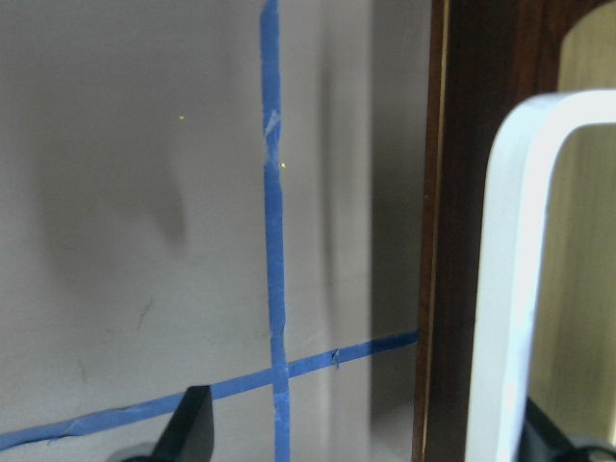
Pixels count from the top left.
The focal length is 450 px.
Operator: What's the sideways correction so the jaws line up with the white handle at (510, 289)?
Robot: Looks like 4.8 centimetres to the right.
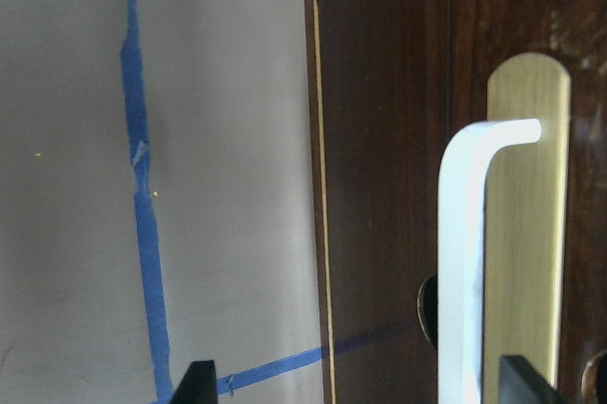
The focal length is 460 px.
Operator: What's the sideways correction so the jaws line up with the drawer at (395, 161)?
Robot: Looks like 2.4 centimetres to the right.
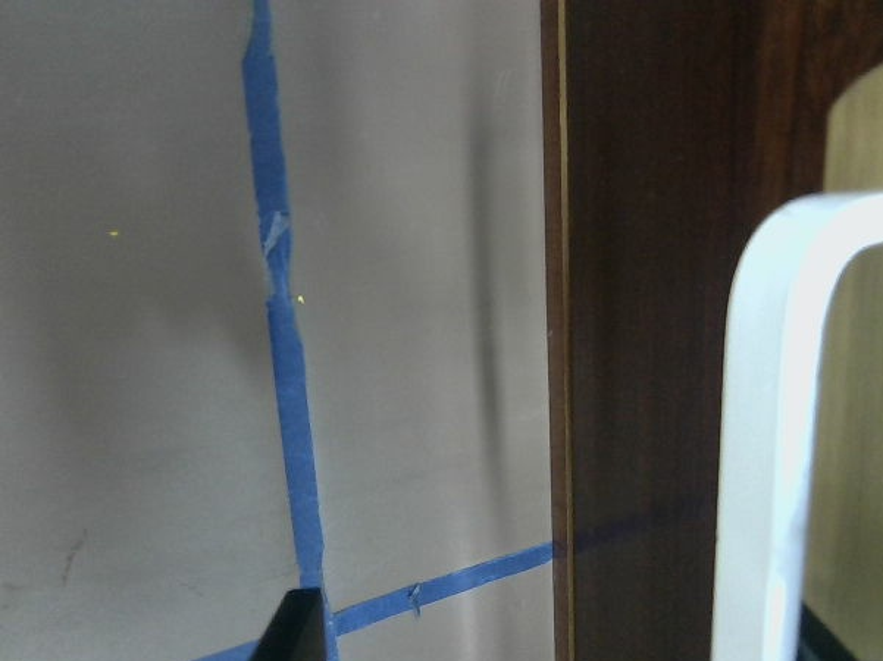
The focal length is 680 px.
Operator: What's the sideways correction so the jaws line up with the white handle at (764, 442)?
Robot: Looks like 4.2 centimetres to the right.
